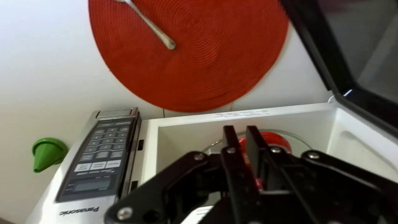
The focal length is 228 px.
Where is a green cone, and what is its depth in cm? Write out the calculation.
Location: (49, 154)
Edge pixels: (41, 138), (53, 165)
Apparent size = sqrt((53 - 41)^2 + (165 - 138)^2) = 30 px
Physical size ≈ 6.3 cm
Distance = focal length * physical size / apparent size = 228 * 6.3 / 30 = 47.9 cm
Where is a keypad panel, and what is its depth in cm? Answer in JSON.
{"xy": [104, 149], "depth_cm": 34.1}
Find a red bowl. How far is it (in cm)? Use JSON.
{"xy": [276, 140], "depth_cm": 45.3}
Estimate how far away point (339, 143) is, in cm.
51.3
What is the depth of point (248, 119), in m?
0.483
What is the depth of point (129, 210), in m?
0.084
